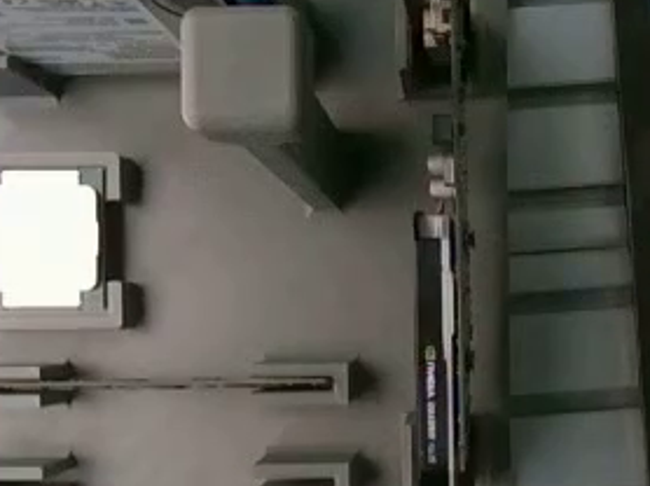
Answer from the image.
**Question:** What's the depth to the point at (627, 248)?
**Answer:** Around 340 millimeters.

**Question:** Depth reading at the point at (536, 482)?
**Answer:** The depth is 345 millimeters.

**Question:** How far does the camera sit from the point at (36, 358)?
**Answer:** 372 millimeters from the camera.

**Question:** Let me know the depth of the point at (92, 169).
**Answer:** 363 millimeters, roughly.

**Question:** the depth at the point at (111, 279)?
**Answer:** 367 millimeters from the camera.

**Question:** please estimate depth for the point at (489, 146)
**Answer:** 354 millimeters.

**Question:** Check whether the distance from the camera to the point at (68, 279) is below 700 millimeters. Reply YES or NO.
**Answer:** YES

